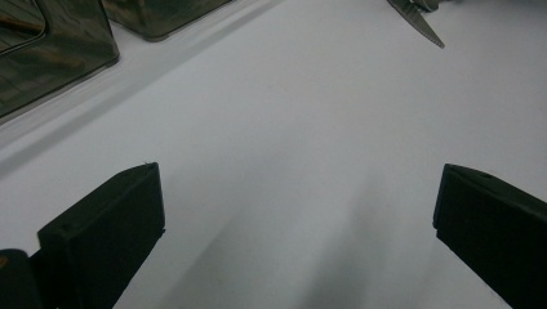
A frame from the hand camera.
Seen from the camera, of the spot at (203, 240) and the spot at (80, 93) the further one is the spot at (80, 93).
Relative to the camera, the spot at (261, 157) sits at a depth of 15 cm.
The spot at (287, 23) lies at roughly 23 cm from the camera.
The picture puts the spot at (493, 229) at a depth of 7 cm.
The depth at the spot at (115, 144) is 14 cm.
